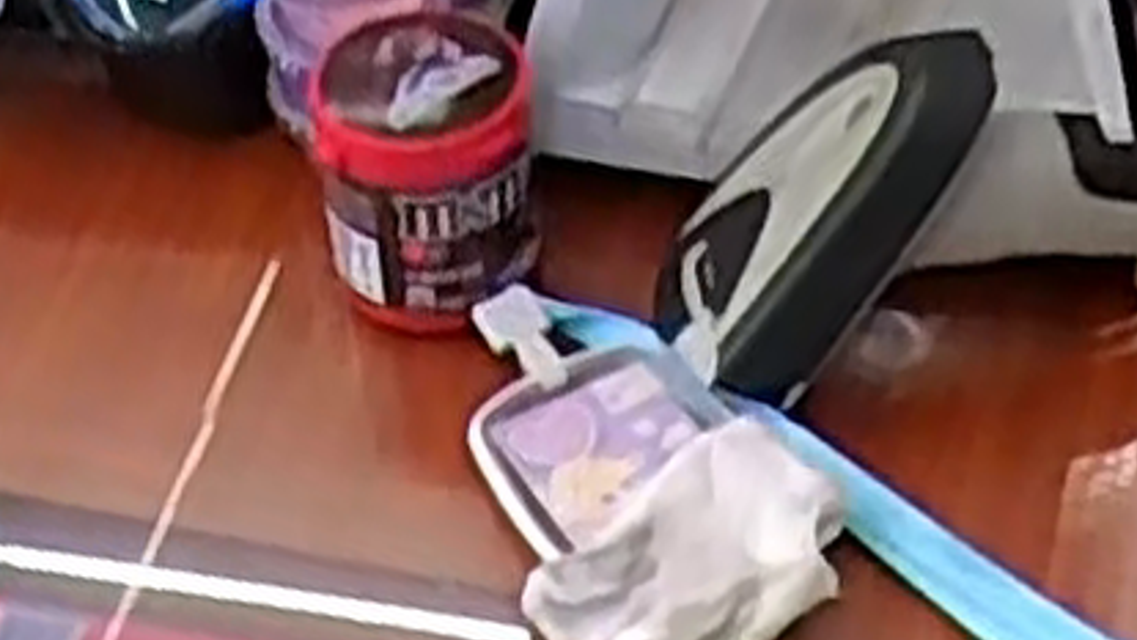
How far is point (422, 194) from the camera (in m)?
0.596
